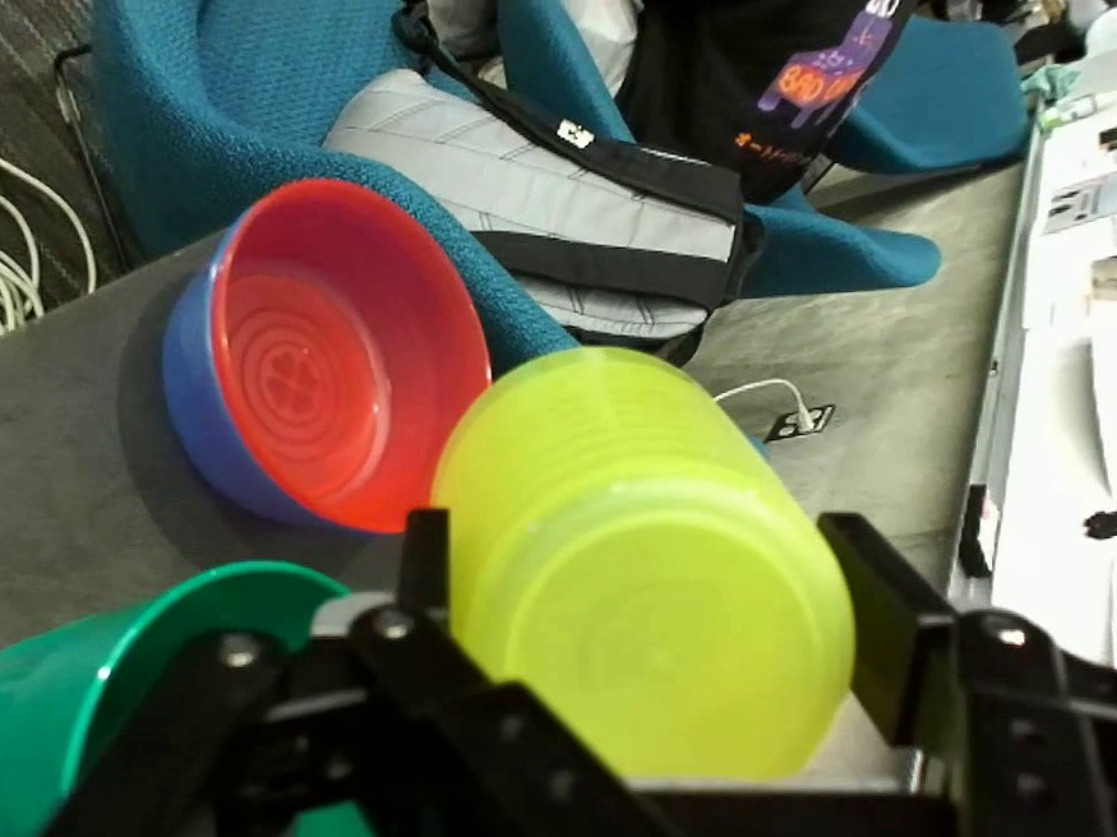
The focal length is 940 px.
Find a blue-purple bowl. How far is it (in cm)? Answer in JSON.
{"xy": [198, 384], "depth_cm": 27.6}
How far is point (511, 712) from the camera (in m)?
0.095
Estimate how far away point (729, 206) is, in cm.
98.5
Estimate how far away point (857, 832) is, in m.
0.088
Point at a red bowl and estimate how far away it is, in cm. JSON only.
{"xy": [351, 357], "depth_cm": 35.7}
